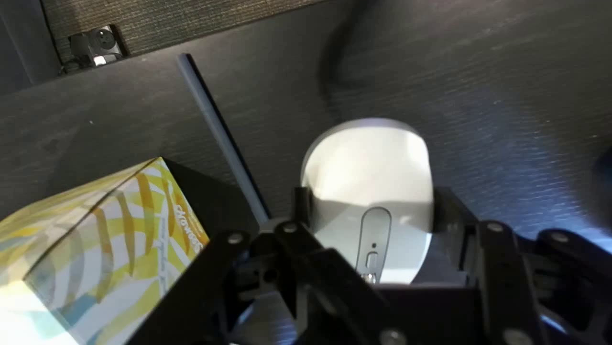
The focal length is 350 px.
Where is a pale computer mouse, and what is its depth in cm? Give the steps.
Pixel: (366, 173)
Edges: (312, 201), (432, 201)
Span in the image = 432 - 312 = 120 px
Physical span: about 5.2 cm
Distance = focal length * physical span / span in the image = 350 * 5.2 / 120 = 15.2 cm
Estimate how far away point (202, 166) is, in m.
0.248
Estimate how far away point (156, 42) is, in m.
0.972
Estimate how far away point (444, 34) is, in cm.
20.9
